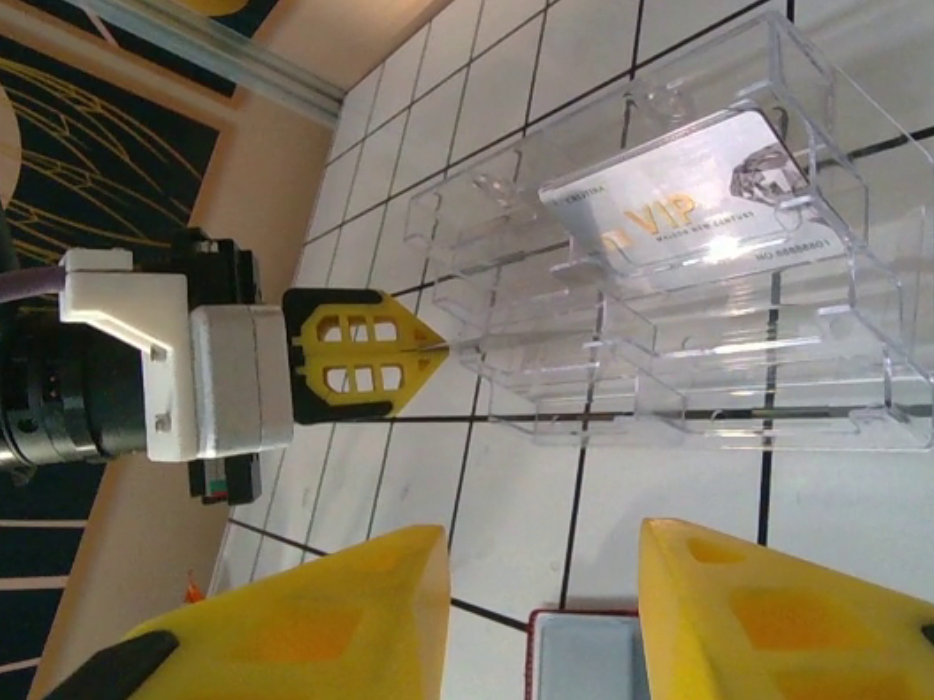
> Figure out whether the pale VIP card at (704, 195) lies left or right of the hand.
Right.
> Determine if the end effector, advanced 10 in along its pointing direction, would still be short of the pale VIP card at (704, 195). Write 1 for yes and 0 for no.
0
